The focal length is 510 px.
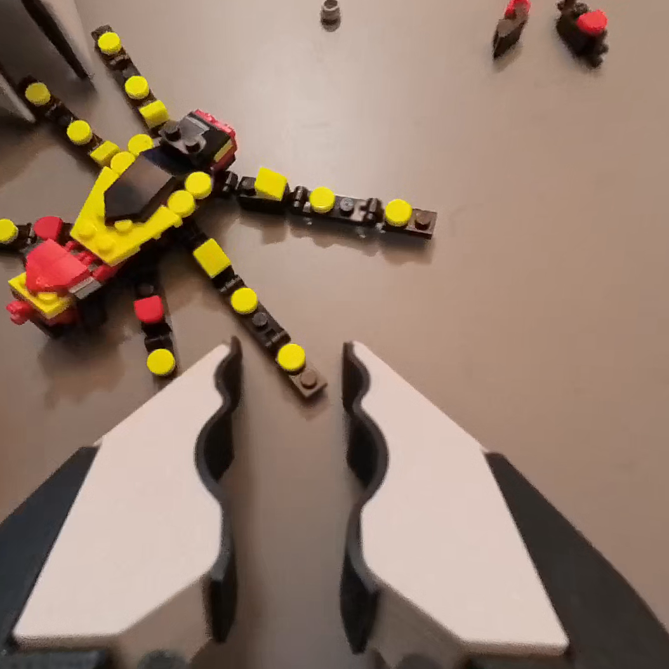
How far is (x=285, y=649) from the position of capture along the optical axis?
0.415 feet

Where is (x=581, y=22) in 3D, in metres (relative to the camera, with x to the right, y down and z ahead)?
(0.082, -0.104, 0.196)

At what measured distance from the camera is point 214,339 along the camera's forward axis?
0.525 ft

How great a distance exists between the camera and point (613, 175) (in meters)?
0.185

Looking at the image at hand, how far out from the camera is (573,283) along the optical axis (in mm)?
169

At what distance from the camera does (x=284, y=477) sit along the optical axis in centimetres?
14.4

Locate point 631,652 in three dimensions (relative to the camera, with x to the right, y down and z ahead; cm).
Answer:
(3.5, 3.9, 6.1)

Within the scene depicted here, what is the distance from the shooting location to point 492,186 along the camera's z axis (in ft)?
0.600

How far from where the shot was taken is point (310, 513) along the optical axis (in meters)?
0.140

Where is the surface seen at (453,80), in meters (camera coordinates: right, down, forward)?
(0.041, -0.089, 0.199)

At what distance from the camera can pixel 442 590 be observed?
0.067 meters

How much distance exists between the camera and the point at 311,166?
0.185 metres
